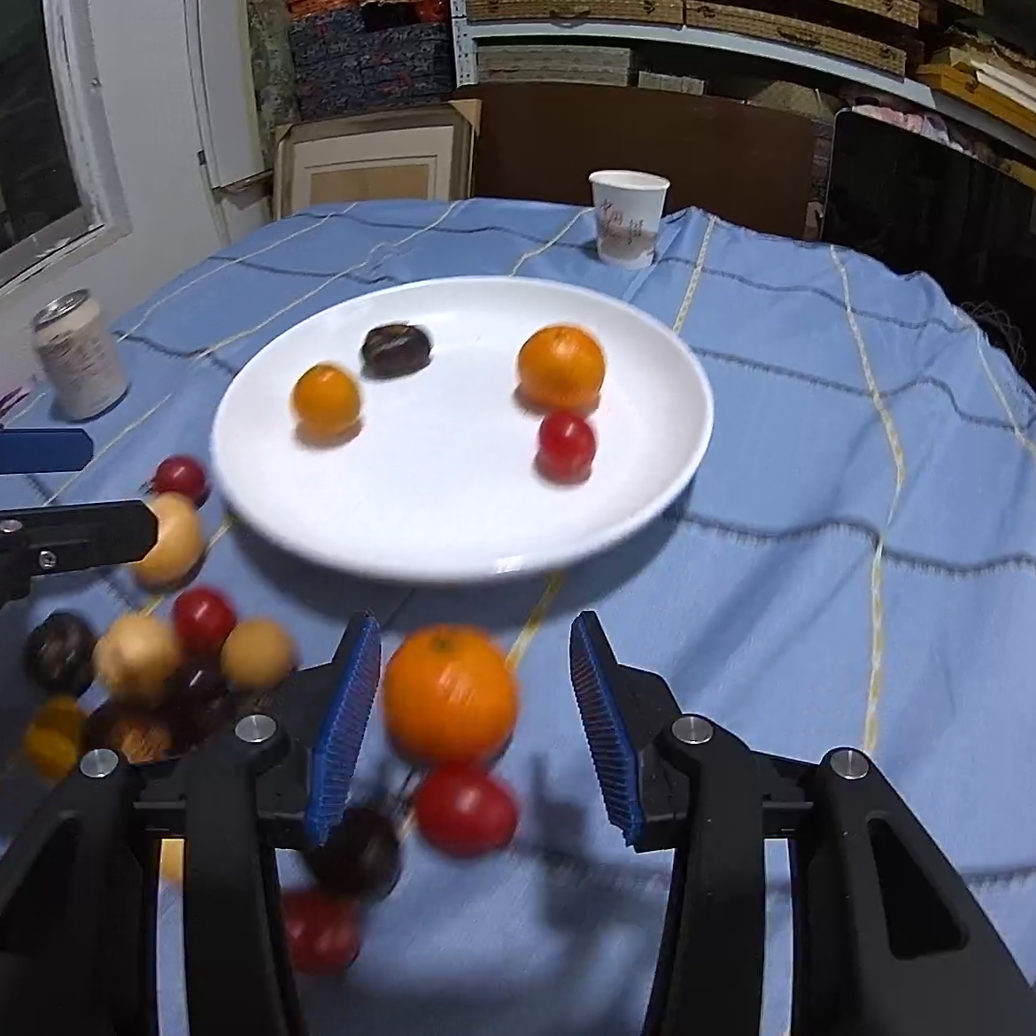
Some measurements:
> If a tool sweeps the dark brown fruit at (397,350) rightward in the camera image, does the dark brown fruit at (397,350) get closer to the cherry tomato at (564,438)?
yes
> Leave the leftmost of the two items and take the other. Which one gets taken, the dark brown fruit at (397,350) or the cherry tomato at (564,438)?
the cherry tomato
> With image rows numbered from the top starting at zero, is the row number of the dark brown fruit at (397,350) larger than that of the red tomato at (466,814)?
no
